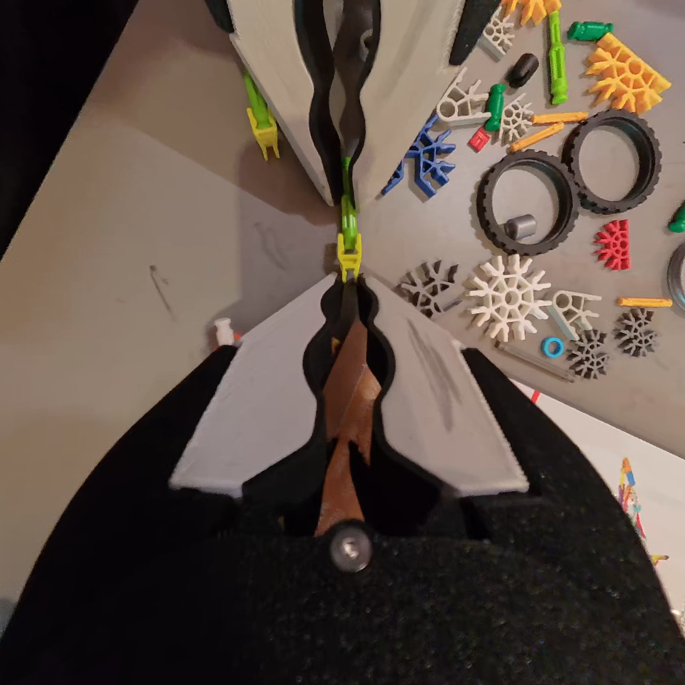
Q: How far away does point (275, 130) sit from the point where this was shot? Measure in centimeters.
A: Maybe 13.6 centimeters.
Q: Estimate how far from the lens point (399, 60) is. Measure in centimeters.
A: 8.7 centimeters from the camera.
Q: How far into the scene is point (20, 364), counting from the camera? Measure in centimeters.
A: It's roughly 14.5 centimeters from the lens.
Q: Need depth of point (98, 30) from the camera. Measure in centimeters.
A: 17.1 centimeters from the camera.
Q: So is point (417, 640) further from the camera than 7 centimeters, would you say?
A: nope
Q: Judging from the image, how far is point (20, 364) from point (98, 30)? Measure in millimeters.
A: Estimated: 164 millimeters.
